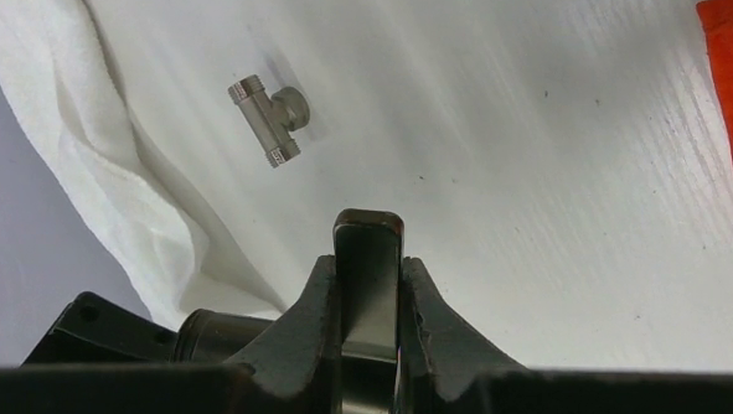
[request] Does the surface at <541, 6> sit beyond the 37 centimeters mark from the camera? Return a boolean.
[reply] False
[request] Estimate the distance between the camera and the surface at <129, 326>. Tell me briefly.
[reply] Its depth is about 23.0 centimeters.
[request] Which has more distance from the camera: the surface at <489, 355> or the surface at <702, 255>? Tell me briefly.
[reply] The surface at <702, 255> is more distant.
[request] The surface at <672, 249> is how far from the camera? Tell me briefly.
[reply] Roughly 20.9 centimeters.
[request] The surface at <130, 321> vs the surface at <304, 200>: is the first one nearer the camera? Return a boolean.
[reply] True
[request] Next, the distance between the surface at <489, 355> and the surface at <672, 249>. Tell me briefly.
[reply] About 16.5 centimeters.
